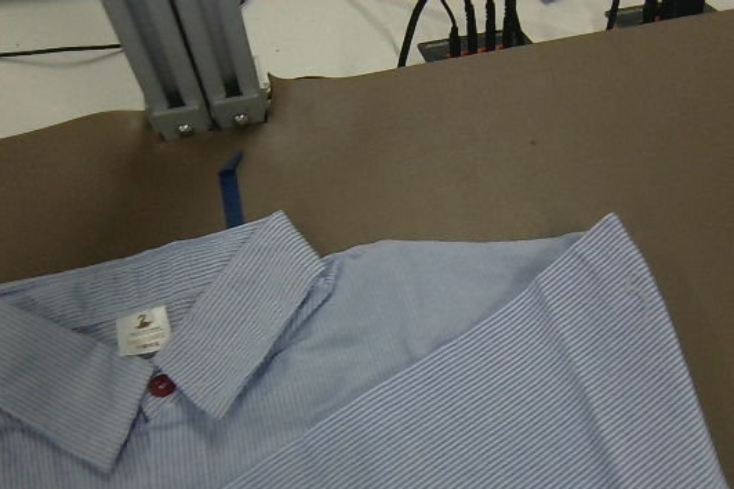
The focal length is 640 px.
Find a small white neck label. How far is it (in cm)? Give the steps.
Position in the image: (144, 330)
Edge pixels: (117, 339), (169, 326)
Size in pixels = √((169 - 117)² + (339 - 326)²) = 54 px
Physical size ≈ 2.6 cm
Distance from the camera = focal length · physical size / size in pixels = 640 · 2.6 / 54 = 30.8 cm
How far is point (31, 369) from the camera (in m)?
0.316
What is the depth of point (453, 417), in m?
0.314
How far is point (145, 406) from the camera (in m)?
0.313
